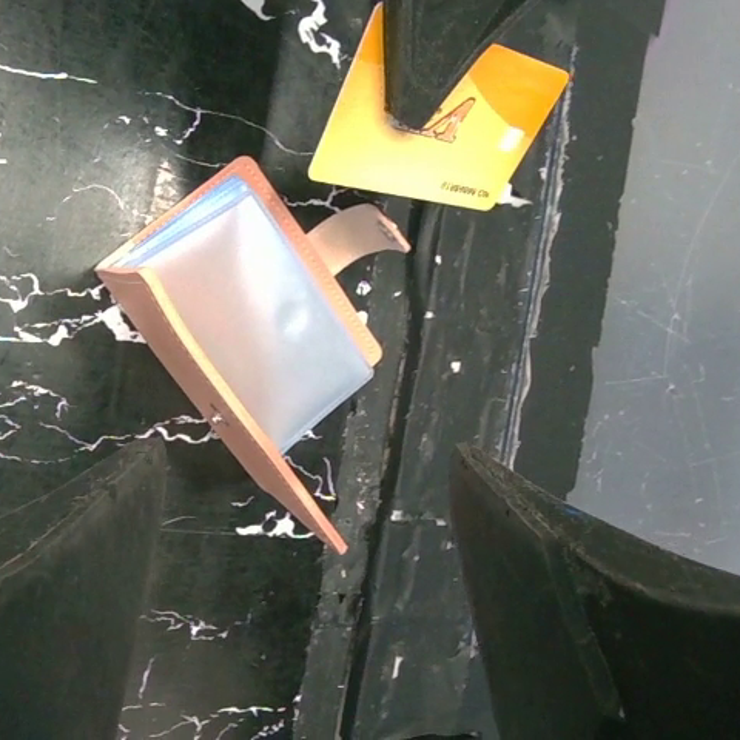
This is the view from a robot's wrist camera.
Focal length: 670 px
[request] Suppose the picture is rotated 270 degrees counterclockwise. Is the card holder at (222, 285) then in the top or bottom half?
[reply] top
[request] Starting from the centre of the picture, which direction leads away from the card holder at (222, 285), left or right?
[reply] right
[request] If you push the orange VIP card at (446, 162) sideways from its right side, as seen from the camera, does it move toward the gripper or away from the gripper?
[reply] toward the gripper
